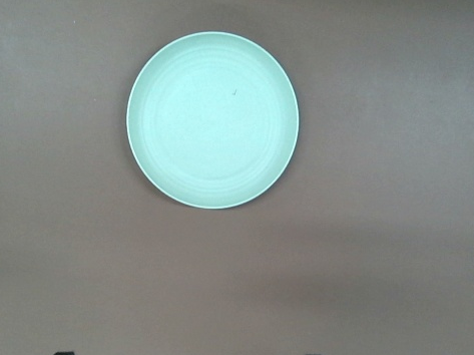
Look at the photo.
**Question:** From where this photo was taken, how far away is the pale green plate at x=212, y=110 (m)?
**Answer:** Approx. 0.523 metres.

**Question:** Before I do anything, I need to know how wide the pale green plate at x=212, y=110 is. (in m)
**Answer:** Approx. 0.224 metres.

